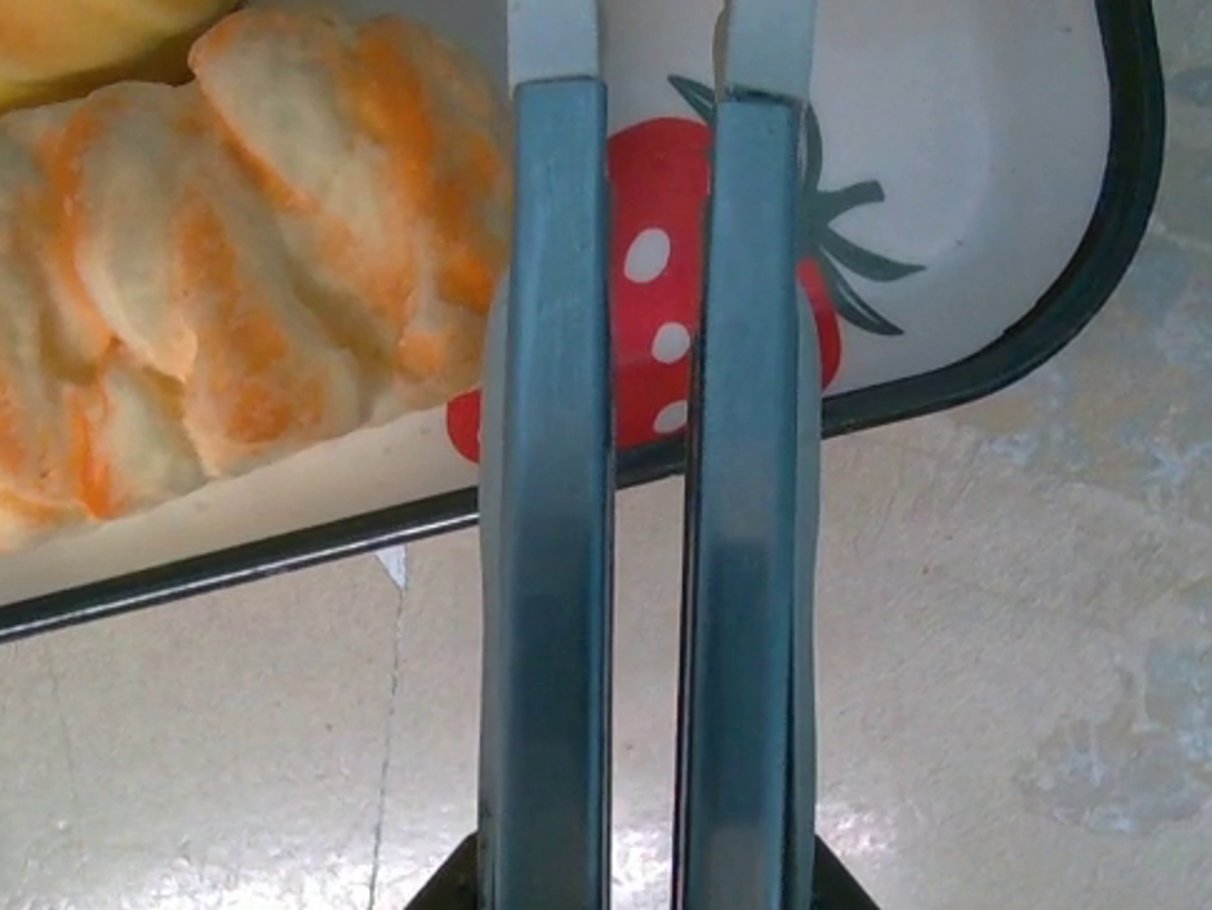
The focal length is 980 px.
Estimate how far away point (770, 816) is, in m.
0.076
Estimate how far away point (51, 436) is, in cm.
13.7
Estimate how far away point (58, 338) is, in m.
0.135
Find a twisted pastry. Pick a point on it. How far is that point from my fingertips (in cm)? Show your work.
Where the fingertips would meet: at (642, 883), depth ≈ 9.6 cm
Twisted pastry: at (156, 256), depth ≈ 12.8 cm
Forward = object depth - fingertip depth = 12.8 - 9.6 = 3.2 cm
Right of the fingertips ≈ -6.3 cm
Down from the fingertips ≈ -7.1 cm
Straight-line distance = √(forward² + right² + down²) = √(3.2² + (-6.3)² + (-7.1)²) = 10.0 cm
